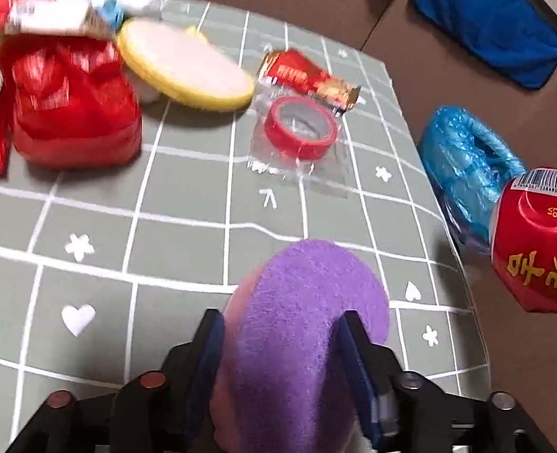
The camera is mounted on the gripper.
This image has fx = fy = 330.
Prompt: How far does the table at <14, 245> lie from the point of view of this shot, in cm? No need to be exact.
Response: 12 cm.

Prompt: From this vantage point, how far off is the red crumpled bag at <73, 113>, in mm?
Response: 114 mm.

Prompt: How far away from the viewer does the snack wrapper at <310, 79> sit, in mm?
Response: 268 mm.

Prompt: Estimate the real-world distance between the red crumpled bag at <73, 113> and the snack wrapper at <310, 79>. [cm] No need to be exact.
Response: 21 cm.

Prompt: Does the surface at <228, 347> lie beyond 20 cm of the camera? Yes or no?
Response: No.

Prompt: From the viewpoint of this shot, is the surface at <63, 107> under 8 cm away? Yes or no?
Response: No.

